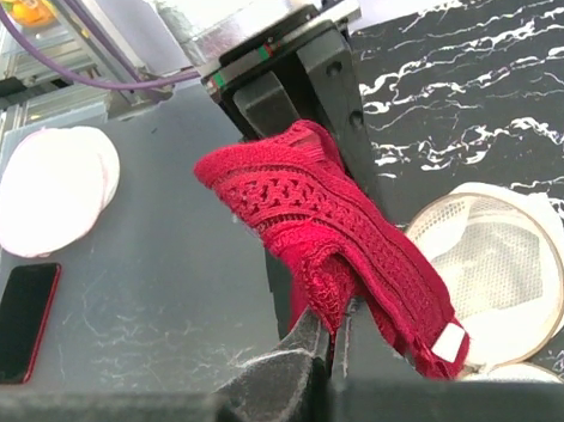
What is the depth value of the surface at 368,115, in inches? Approximately 26.9 inches
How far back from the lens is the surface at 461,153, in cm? Approximately 60.5 centimetres
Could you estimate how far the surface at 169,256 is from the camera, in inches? Approximately 26.5 inches
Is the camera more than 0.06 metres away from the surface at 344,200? Yes
